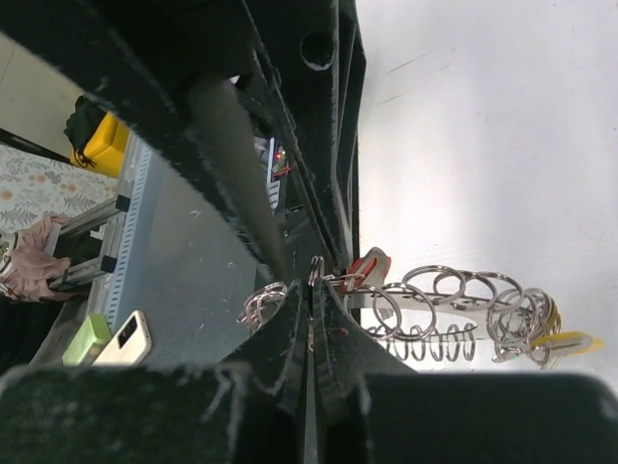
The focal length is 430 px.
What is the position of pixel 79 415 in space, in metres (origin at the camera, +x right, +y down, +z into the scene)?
(-0.017, 0.013, 0.031)

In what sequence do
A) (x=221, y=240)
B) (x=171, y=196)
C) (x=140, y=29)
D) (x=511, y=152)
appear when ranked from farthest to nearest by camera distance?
1. (x=171, y=196)
2. (x=221, y=240)
3. (x=511, y=152)
4. (x=140, y=29)

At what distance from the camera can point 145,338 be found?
635 mm

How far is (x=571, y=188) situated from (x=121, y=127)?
2.347 meters

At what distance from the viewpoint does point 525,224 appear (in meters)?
0.352

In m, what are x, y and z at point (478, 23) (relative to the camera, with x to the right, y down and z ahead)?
(0.179, -0.220, 0.455)

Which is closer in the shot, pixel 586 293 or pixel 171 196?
pixel 586 293

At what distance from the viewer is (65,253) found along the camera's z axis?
94.4 cm

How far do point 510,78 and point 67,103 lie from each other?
8.888 feet

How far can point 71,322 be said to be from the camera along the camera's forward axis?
0.913m

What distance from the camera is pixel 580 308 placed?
30.6 cm

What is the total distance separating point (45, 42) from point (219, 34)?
0.119ft

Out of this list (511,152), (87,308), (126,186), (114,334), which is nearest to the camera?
(511,152)

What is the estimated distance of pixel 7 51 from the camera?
233.6 cm

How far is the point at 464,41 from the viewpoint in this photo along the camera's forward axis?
18.03 inches

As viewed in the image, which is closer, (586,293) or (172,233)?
(586,293)

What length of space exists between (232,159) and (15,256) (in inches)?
38.66

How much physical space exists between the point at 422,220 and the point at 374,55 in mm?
244

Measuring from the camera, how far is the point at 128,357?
0.643 m

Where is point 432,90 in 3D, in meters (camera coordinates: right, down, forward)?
(0.133, -0.151, 0.463)

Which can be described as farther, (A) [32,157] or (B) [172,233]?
(A) [32,157]

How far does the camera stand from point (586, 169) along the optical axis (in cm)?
33.6

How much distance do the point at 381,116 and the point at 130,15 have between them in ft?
1.409
